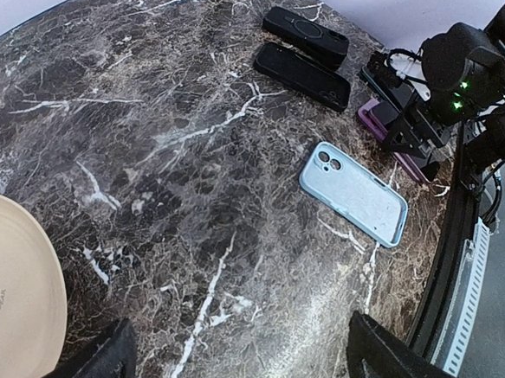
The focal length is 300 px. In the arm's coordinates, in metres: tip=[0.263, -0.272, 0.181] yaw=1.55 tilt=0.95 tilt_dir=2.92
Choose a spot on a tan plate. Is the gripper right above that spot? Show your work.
Tan plate: at (16, 302)
Spot straight below the gripper: (190, 331)
Offset right in the picture ≈ -0.161 m
Offset up in the picture ≈ 0.005 m
Picture right, in the arm's axes = (cos(yaw), sin(yaw)) = (cos(1.55), sin(1.55)) = (0.021, 1.000)
Picture up, in the arm's axes = (-sin(yaw), cos(yaw)) = (-1.000, 0.021)
Move = offset right × picture right + offset up × picture up = -0.161 × (0.021, 1.000) + 0.005 × (-1.000, 0.021) = (-0.008, -0.161) m
New position = tip + move = (0.263, -0.272) + (-0.008, -0.161) = (0.255, -0.433) m
Length of the move = √((-0.008)² + (-0.161)²) = 0.161 m
Lined up (within 0.02 m)? 0.161 ≥ 0.02, so no
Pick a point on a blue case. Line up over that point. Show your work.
Blue case: at (332, 176)
Spot straight below the gripper: (190, 331)
Offset right in the picture ≈ 0.161 m
Offset up in the picture ≈ 0.172 m
Picture right, in the arm's axes = (cos(yaw), sin(yaw)) = (cos(1.55), sin(1.55)) = (0.021, 1.000)
Picture up, in the arm's axes = (-sin(yaw), cos(yaw)) = (-1.000, 0.021)
Move = offset right × picture right + offset up × picture up = 0.161 × (0.021, 1.000) + 0.172 × (-1.000, 0.021) = (-0.169, 0.165) m
New position = tip + move = (0.263, -0.272) + (-0.169, 0.165) = (0.094, -0.107) m
Length of the move = √((-0.169)² + 0.165²) = 0.236 m
Lined up before moving (within 0.02 m)? 0.236 ≥ 0.02, so no
